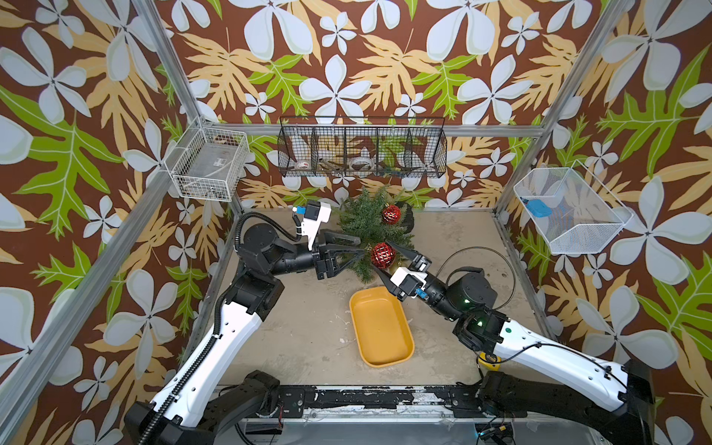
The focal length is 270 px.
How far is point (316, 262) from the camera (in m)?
0.51
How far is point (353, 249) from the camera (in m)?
0.53
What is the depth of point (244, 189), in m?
1.18
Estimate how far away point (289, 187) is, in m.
1.18
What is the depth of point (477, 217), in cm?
122.0
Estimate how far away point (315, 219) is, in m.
0.51
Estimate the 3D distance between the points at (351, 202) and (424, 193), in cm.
52.4
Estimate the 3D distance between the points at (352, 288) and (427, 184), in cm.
55.2
